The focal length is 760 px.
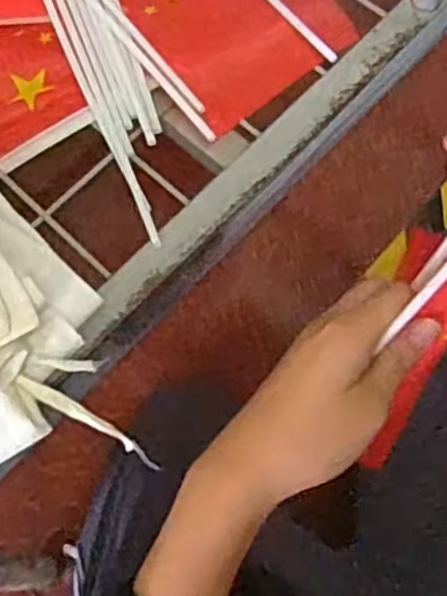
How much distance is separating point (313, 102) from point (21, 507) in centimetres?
52.8

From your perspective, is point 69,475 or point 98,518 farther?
point 69,475

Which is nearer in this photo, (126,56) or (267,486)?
(267,486)

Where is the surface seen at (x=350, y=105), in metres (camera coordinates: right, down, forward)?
(0.083, -0.124, 0.478)

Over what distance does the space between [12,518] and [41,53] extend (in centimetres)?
48.7

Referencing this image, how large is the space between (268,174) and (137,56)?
12.1 cm

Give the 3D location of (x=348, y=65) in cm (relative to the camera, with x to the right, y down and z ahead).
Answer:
(8.2, -15.2, 48.0)

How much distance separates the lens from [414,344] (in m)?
0.37

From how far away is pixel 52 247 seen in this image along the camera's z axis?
0.46 metres

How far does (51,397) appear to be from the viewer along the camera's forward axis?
40.1 cm

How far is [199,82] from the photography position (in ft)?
1.56

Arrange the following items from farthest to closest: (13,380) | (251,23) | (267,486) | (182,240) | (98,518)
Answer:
(98,518) > (251,23) > (182,240) > (13,380) > (267,486)

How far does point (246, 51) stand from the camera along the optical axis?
48.5 centimetres

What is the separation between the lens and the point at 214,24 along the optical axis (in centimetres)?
49.0

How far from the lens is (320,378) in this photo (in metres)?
0.36

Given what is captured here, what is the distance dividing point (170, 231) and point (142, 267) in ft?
0.09

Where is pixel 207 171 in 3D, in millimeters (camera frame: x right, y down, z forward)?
(-10, -79, 469)

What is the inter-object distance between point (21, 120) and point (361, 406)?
28.6cm

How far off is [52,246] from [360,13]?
0.26 m

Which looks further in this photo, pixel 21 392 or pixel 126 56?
pixel 126 56

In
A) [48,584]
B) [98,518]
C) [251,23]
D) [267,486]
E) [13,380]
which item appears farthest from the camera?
[48,584]

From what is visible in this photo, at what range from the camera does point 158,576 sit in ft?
1.12

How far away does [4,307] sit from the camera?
14.98 inches
